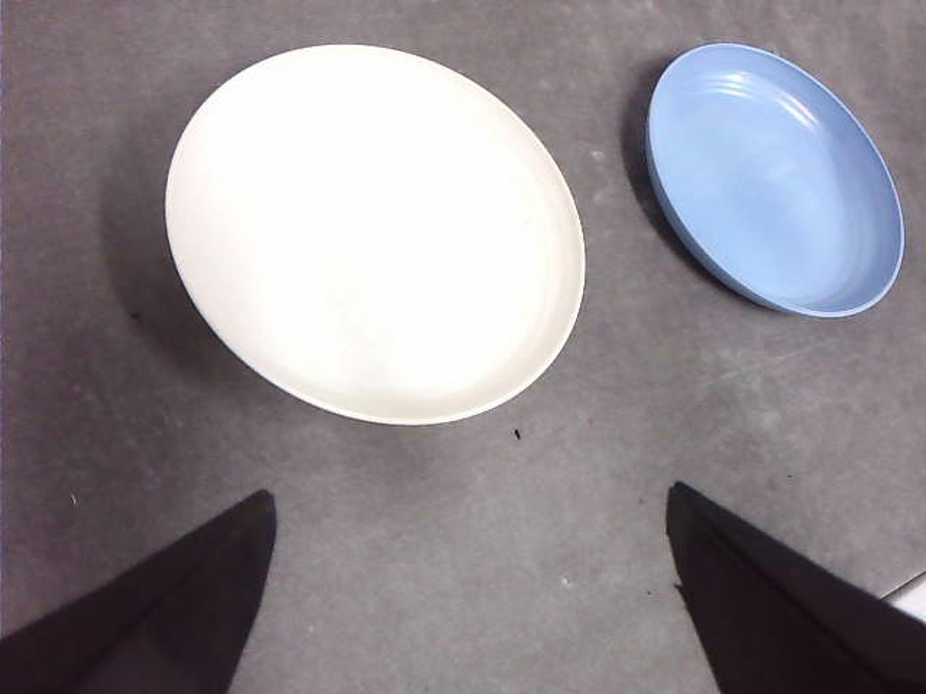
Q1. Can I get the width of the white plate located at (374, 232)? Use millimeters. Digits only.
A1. 200

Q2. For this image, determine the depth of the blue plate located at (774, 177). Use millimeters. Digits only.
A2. 458

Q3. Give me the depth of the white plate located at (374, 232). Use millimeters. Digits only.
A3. 339

